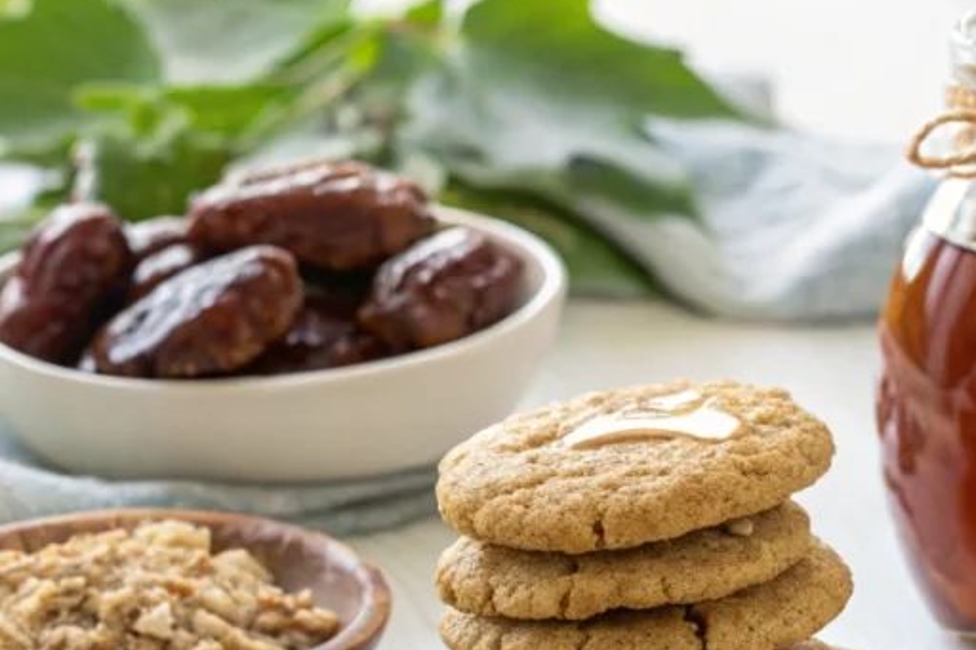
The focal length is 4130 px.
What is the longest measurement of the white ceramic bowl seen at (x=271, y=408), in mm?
107
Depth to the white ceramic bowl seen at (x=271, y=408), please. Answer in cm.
81.1
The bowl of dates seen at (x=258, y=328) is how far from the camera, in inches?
31.6
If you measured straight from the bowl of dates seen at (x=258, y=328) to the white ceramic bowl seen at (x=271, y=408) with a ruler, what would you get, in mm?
18
